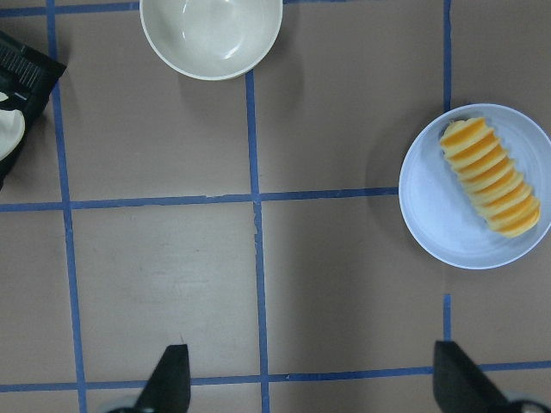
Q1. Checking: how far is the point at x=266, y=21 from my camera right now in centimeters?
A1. 44.7 cm

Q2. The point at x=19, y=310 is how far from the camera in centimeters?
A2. 51.6 cm

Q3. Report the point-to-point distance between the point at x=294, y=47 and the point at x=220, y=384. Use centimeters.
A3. 44.1 cm

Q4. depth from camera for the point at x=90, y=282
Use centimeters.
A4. 51.3 cm

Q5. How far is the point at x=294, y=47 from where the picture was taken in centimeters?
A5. 48.9 cm

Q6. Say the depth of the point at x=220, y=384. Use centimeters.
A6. 52.6 cm

